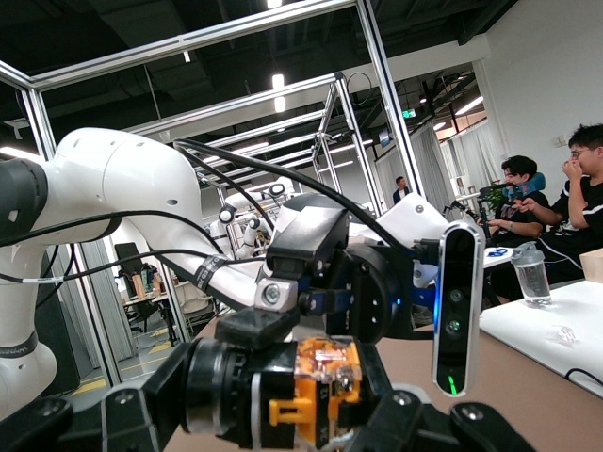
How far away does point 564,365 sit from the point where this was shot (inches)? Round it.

about 32 in

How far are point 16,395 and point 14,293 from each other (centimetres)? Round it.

about 18 cm

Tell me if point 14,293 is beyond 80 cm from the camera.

no

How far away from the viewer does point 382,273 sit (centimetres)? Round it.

about 25 cm

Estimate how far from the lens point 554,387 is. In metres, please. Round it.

about 0.74 m

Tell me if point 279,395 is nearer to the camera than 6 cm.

no

